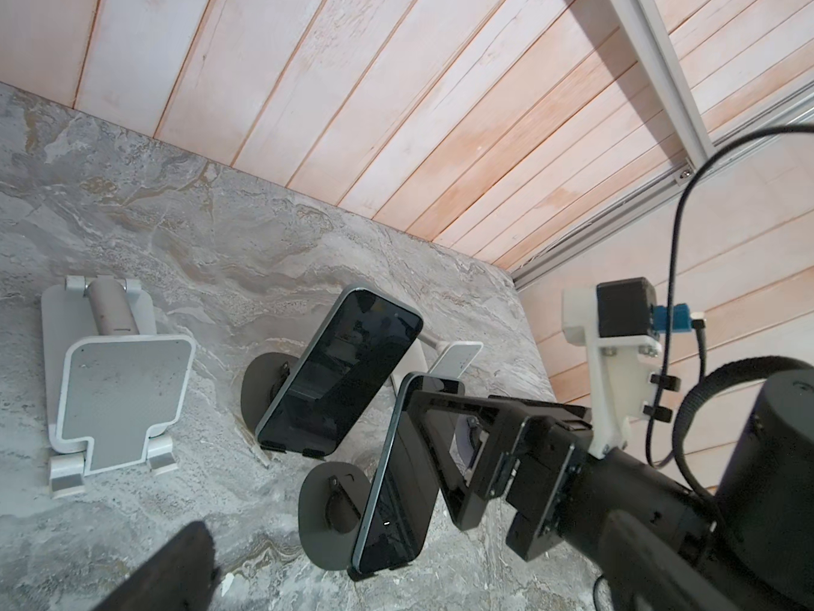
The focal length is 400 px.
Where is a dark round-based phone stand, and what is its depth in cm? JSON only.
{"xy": [268, 373], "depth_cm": 37.2}
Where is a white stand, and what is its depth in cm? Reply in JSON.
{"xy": [115, 367], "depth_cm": 23.4}
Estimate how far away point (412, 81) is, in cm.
44.3
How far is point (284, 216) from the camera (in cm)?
47.1
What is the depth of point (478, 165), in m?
0.584
